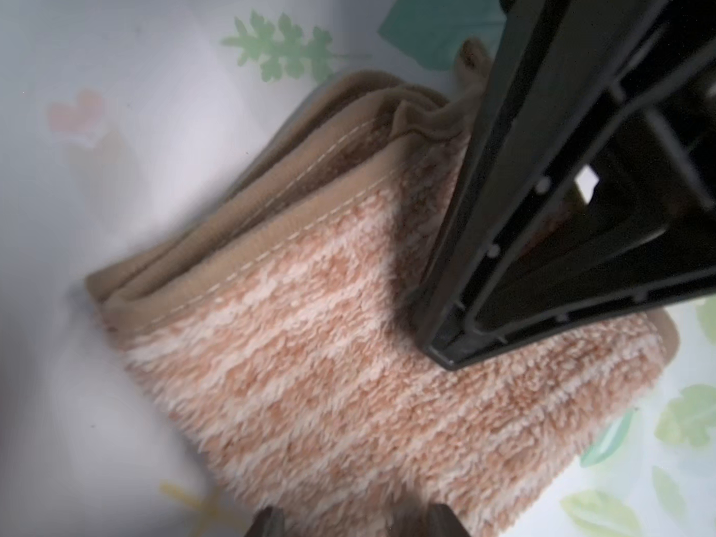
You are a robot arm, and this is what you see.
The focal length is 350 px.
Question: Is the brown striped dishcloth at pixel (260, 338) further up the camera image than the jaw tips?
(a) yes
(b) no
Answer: a

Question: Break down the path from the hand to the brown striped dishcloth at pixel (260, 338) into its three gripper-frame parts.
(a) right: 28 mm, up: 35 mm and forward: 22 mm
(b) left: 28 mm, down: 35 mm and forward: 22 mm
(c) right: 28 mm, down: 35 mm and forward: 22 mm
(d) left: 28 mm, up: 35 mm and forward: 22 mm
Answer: d

